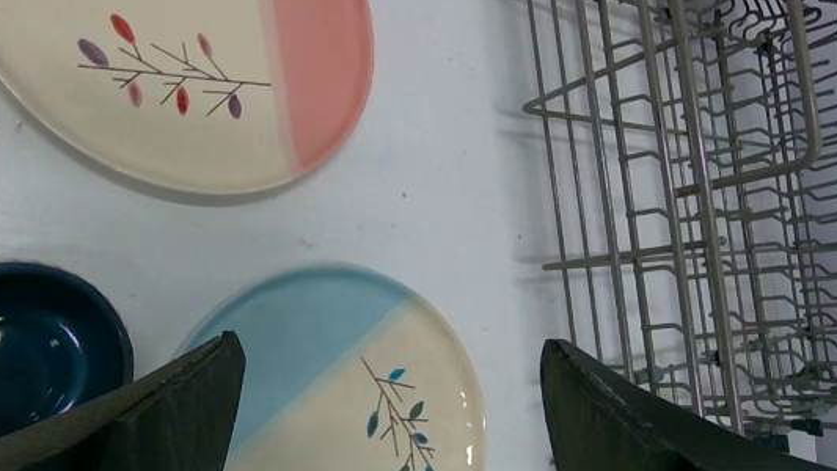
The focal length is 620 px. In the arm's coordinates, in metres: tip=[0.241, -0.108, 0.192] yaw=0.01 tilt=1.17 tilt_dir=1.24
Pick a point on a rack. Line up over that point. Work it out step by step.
Rack: pixel (718, 264)
Going straight down, the gripper lands at: (171, 362)
Error right in the image ≈ 0.222 m
Error up in the image ≈ 0.053 m
Image right, in the arm's axes = (cos(yaw), sin(yaw)) = (cos(0.01), sin(0.01)) = (1.000, 0.010)
Image up, in the arm's axes = (-sin(yaw), cos(yaw)) = (-0.010, 1.000)
Move = error right × image right + error up × image up = 0.222 × (1.000, 0.010) + 0.053 × (-0.010, 1.000) = (0.221, 0.055) m
Target = tip + move = (0.241, -0.108) + (0.221, 0.055) = (0.462, -0.053) m
Distance to move = √(0.221² + 0.055²) = 0.228 m
Lined up to begin with (within 0.02 m)? 0.228 ≥ 0.02, so no
